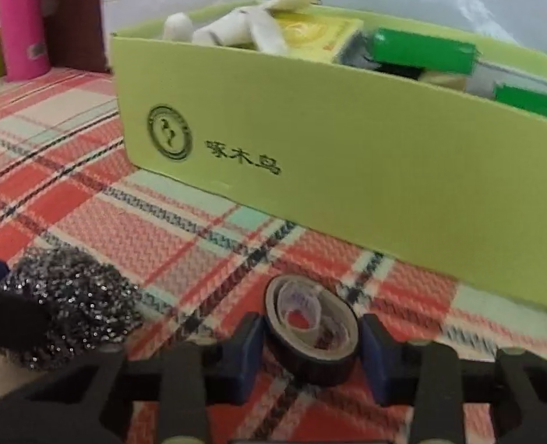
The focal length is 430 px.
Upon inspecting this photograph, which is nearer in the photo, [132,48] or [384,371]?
[384,371]

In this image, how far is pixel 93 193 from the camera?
25.1 cm

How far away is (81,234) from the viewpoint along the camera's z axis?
0.221 m

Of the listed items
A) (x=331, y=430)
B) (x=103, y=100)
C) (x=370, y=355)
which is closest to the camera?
(x=370, y=355)

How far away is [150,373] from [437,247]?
5.70 inches

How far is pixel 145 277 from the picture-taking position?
196 millimetres

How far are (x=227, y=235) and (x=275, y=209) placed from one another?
1.17 inches

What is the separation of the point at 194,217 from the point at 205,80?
73 mm

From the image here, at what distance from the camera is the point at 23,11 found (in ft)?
1.434

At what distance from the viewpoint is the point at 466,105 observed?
0.478 feet

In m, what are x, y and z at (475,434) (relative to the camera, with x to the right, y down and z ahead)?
(0.068, 0.074, 0.125)

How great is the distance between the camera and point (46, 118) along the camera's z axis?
34.9 centimetres

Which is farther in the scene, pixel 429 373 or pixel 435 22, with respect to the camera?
pixel 435 22

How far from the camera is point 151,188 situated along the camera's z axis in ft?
0.834

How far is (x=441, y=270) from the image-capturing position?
19.4cm

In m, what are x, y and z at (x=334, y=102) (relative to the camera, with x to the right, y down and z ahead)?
(0.025, -0.050, 0.176)

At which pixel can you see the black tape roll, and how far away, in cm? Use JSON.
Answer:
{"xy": [312, 336], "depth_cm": 13.7}

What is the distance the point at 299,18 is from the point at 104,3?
28.0 cm
